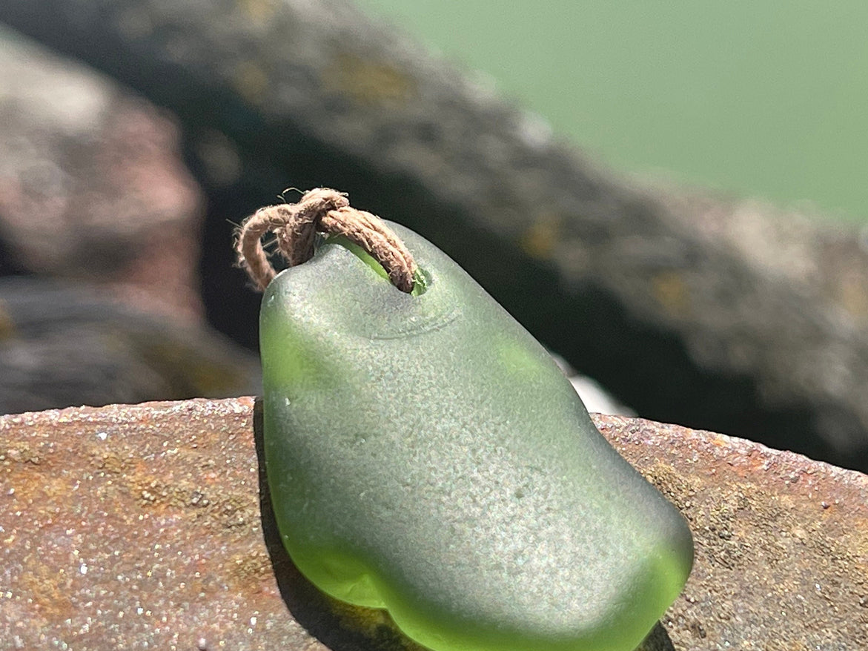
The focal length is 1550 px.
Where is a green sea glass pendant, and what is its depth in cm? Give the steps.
Position in the image: (453, 471)
Opposite edges: (270, 285), (630, 649)
Apparent size = √((630 − 270)² + (649 − 285)²) = 512 px
True size ≈ 3.5 cm
Distance = focal length × true size ÷ apparent size = 1550 × 3.5 ÷ 512 = 10.6 cm
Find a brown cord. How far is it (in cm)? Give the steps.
Position in the image: (327, 222)
Opposite edges: (239, 230), (408, 250)
Apparent size = √((408 − 239)² + (250 − 230)²) = 170 px
True size ≈ 1.3 cm
Distance = focal length × true size ÷ apparent size = 1550 × 1.3 ÷ 170 = 11.9 cm
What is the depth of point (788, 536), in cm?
12.2
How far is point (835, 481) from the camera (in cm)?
12.7
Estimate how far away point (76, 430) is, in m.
0.118
